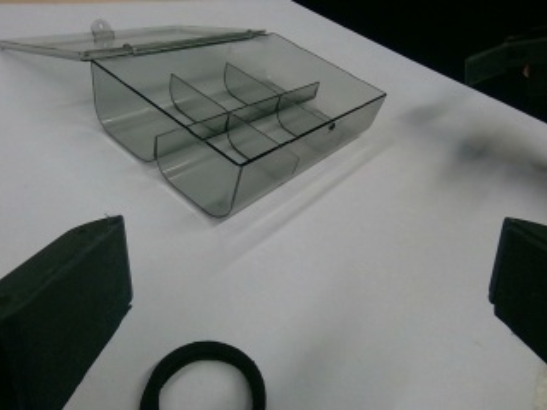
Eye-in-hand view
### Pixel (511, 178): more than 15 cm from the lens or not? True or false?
True

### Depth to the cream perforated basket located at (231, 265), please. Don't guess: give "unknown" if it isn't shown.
unknown

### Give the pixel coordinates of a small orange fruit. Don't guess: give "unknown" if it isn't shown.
unknown

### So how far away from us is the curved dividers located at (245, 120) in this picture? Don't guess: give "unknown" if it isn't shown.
27.5 cm

